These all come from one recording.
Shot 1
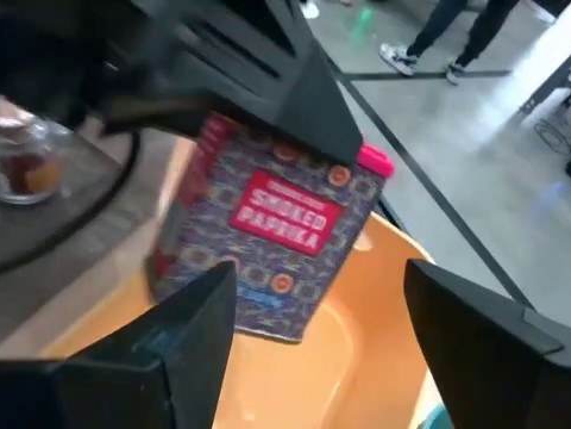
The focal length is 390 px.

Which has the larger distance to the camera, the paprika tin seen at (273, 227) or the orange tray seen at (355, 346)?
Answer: the orange tray
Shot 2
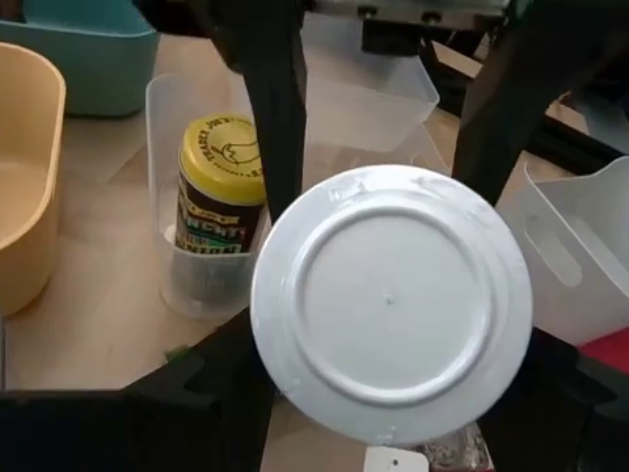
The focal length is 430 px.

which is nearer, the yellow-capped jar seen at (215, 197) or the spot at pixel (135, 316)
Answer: the yellow-capped jar seen at (215, 197)
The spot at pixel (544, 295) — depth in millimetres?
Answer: approximately 315mm
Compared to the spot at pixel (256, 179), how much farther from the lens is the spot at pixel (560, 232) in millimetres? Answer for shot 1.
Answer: approximately 1839mm
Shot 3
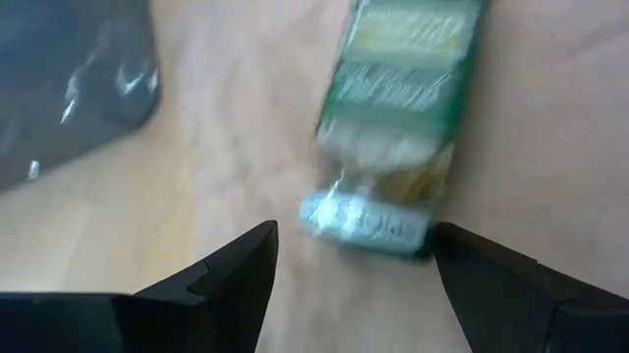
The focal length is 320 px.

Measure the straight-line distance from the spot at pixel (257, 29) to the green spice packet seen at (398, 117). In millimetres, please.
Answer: approximately 110mm
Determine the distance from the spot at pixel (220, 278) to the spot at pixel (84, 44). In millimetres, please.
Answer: approximately 226mm
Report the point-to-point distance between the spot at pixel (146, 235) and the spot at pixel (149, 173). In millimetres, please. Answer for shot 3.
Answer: approximately 32mm
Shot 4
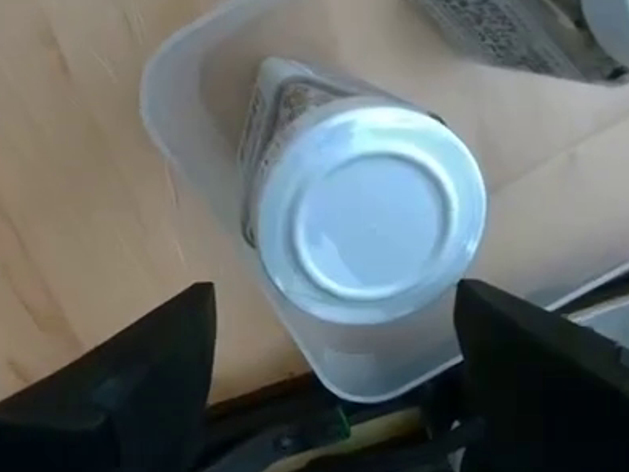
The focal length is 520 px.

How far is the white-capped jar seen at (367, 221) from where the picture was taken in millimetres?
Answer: approximately 98mm
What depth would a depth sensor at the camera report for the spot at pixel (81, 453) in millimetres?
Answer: approximately 48mm
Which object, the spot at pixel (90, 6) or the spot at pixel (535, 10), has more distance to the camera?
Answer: the spot at pixel (90, 6)
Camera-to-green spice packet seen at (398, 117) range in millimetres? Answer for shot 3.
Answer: approximately 90mm
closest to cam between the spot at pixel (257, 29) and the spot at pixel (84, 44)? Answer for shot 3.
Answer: the spot at pixel (257, 29)
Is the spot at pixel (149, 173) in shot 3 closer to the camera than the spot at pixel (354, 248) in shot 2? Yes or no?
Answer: no
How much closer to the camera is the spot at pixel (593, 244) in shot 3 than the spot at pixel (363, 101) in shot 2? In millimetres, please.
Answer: 264mm
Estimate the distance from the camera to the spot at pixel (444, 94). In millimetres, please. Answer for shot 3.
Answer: approximately 88mm
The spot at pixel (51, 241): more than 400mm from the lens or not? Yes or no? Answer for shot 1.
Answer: no
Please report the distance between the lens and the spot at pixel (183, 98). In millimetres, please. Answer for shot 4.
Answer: approximately 187mm
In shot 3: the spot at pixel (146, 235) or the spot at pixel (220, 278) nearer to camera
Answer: the spot at pixel (220, 278)
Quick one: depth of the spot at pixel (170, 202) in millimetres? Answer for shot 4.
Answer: approximately 201mm
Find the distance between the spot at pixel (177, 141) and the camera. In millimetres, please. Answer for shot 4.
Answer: approximately 193mm
